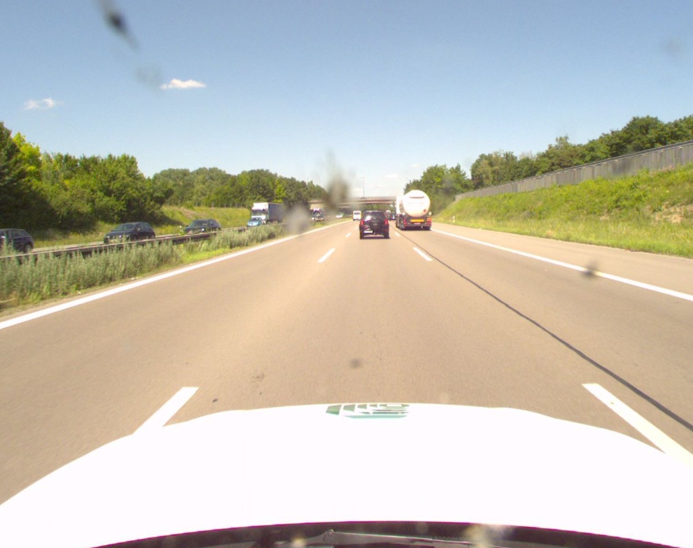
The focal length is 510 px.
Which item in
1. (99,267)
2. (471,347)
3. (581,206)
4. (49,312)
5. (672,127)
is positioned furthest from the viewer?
(672,127)

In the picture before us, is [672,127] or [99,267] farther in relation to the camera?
[672,127]

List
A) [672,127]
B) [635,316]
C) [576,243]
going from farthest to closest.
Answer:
[672,127], [576,243], [635,316]

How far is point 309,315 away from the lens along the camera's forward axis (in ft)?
25.9

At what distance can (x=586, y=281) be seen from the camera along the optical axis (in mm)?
10830

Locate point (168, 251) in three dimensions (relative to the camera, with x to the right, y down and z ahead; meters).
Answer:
(-5.58, -0.75, 16.34)

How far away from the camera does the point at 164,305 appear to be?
8962mm

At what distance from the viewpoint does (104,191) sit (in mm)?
61388

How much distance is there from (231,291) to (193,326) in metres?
3.37

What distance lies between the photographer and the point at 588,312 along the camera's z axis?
24.9ft

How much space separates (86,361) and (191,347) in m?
1.07

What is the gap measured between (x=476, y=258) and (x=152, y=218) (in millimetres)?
61719

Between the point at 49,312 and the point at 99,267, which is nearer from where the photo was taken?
the point at 49,312

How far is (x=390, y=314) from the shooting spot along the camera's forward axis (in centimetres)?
773

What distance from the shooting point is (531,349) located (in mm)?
5705

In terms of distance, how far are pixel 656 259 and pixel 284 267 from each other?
37.4 ft

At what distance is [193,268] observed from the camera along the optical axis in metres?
15.2

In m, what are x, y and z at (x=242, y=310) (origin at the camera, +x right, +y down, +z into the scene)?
(-1.67, 0.54, 8.47)

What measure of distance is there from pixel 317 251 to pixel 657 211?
19.0 m

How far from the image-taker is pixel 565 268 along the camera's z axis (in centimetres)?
1337

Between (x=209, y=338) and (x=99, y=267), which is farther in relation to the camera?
(x=99, y=267)

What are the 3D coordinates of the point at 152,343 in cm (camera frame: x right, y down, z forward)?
(-232, 78, 639)

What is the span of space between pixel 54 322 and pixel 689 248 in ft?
59.5
